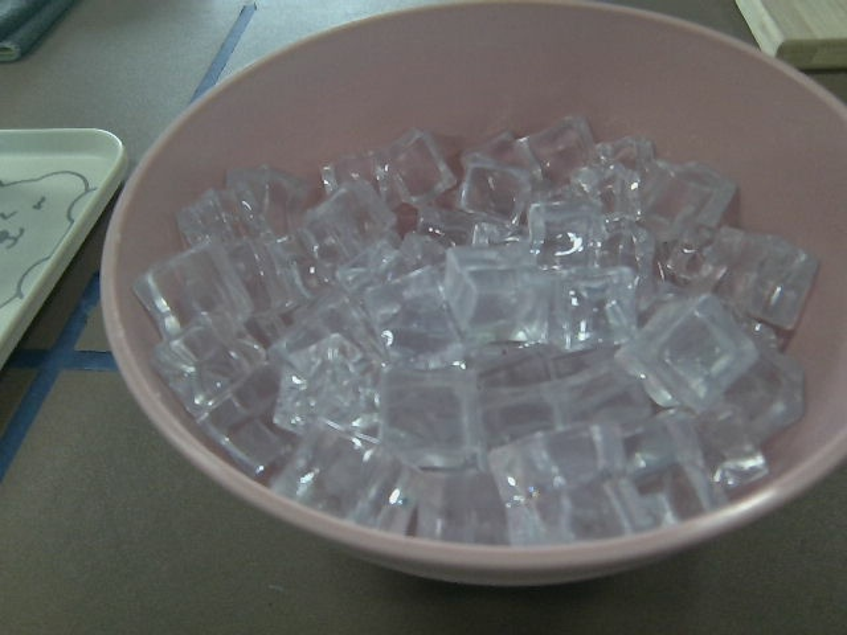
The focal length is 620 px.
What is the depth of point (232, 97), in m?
0.208
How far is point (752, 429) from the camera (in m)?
0.146
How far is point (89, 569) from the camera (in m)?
0.201
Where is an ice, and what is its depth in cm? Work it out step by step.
Position in the image: (428, 406)
Opposite edges: (381, 418), (478, 418)
Size in pixels = 478 - 381 = 97 px
Physical size: about 2.3 cm
Distance from the camera = focal length * physical size / size in pixels = 620 * 2.3 / 97 = 14.7 cm
